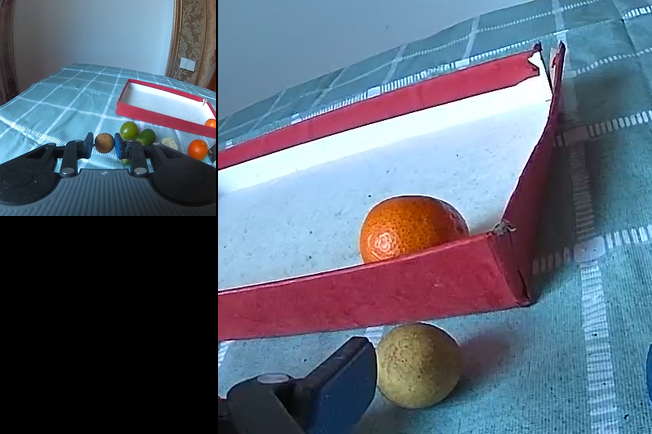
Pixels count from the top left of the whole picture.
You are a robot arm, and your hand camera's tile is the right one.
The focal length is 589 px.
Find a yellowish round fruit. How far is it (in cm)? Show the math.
Location: (418, 363)
Edges: (419, 323), (419, 409)
Size in pixels = 409 - 323 = 86 px
True size ~ 2.8 cm
Distance = focal length * true size / size in pixels = 589 * 2.8 / 86 = 19.2 cm
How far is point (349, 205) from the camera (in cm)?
33.4
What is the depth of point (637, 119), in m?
0.310
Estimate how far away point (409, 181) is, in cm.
33.2
